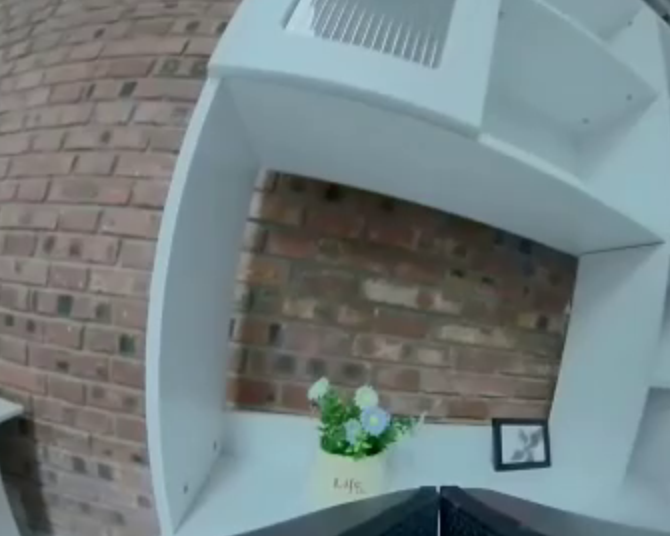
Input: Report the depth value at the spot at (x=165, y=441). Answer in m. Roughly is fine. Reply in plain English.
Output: The depth of the spot at (x=165, y=441) is 0.29 metres.
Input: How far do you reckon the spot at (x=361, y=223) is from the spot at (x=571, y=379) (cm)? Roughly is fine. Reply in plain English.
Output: The real-world distance between the spot at (x=361, y=223) and the spot at (x=571, y=379) is approximately 56 centimetres.
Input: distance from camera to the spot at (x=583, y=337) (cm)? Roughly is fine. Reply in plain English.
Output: From where the picture was taken, the spot at (x=583, y=337) is about 48 centimetres away.
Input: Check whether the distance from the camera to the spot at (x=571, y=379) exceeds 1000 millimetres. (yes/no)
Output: No
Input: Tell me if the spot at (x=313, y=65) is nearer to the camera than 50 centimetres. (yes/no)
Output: Yes
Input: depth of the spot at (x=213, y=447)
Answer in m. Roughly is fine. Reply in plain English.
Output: The z-distance from the camera to the spot at (x=213, y=447) is 0.45 metres.
